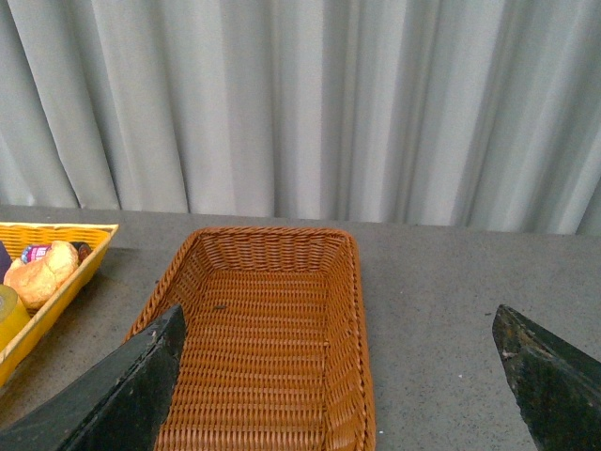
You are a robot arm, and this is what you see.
[INFO] additional distance the spot at (383, 262) beyond the spot at (29, 406): 22cm.
[INFO] additional distance the spot at (152, 163) beyond the spot at (19, 378): 27cm.
[INFO] Distance (the spot at (29, 406), the spot at (383, 262)): 49cm.
[INFO] the spot at (500, 147) distance from lens: 65cm.
[INFO] the spot at (272, 150) camera distance: 68cm.
